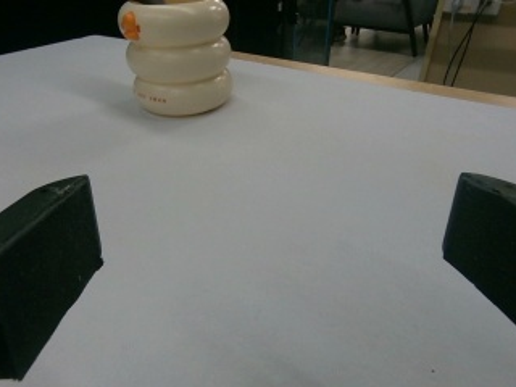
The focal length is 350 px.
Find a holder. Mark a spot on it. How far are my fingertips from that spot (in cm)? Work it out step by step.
Where the fingertips would meet: pixel (273, 213), depth: about 11.2 cm
Holder: pixel (179, 57), depth: about 31.1 cm
Ahead = object depth - fingertip depth = 31.1 - 11.2 = 19.9 cm
Right of the fingertips: about -6.8 cm
Down from the fingertips: about -12.8 cm
Total distance = sqrt(ahead^2 + right^2 + down^2) = sqrt(19.9^2 + (-6.8)^2 + (-12.8)^2) = 24.6 cm
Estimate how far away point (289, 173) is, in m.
0.258
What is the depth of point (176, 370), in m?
0.141
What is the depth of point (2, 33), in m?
0.793
